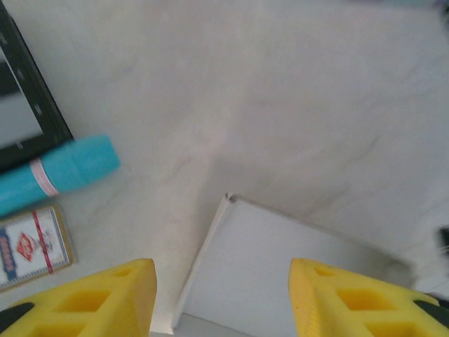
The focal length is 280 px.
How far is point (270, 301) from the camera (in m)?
0.299
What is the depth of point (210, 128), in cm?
33.3
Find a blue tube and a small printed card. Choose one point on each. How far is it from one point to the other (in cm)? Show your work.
Blue tube: pixel (81, 161), depth ≈ 24.5 cm
Small printed card: pixel (35, 248), depth ≈ 24.0 cm
Gap in the image plane ≈ 8.6 cm
Depth gap = 24.5 - 24.0 = 0.5 cm
Total distance = √(gap in the image plane² + depth gap²) = √(8.6² + 0.5²) = 8.6 cm
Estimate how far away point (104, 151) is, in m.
0.255
